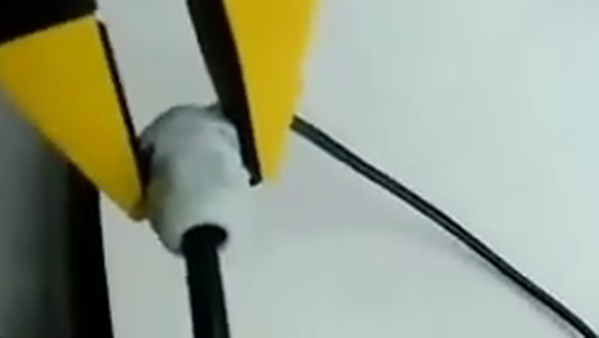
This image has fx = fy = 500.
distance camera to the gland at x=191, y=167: 10.0 centimeters
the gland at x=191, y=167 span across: 2.0 centimeters
